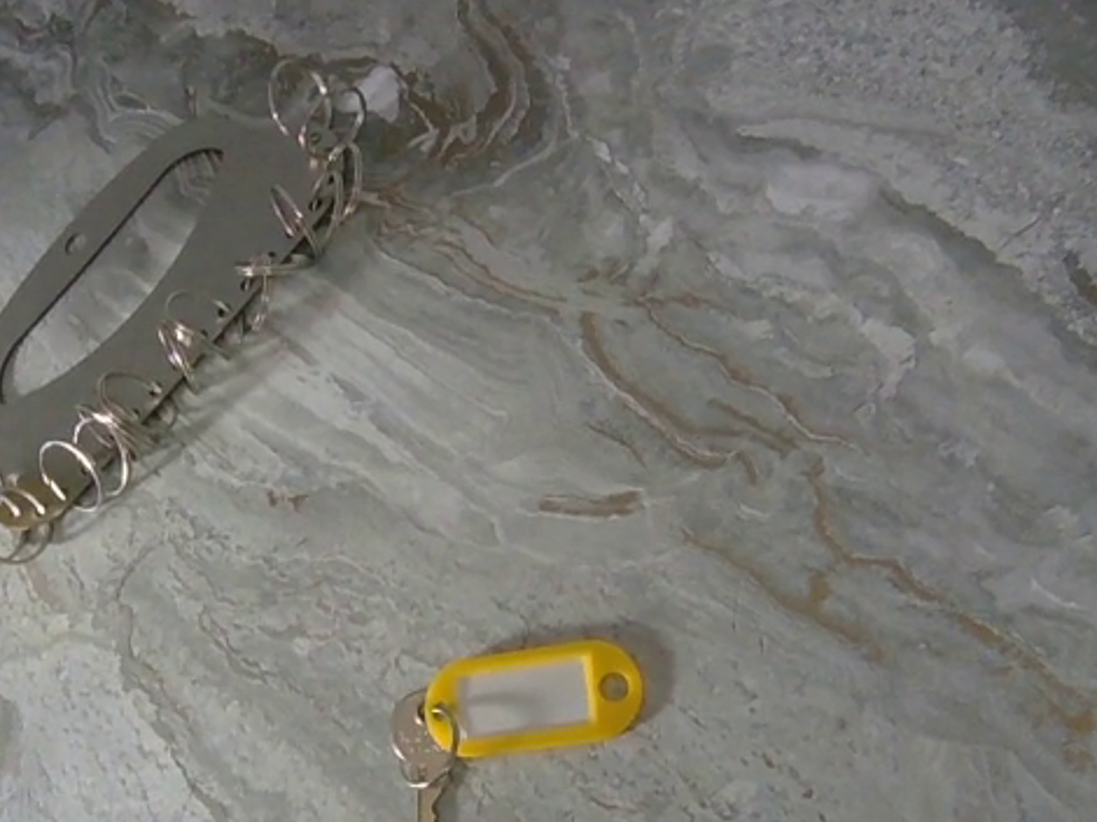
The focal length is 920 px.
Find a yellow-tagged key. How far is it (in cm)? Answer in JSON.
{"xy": [533, 699], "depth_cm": 20.1}
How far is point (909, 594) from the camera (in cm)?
18.3
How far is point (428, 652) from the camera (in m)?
0.214
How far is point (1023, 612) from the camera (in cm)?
17.5
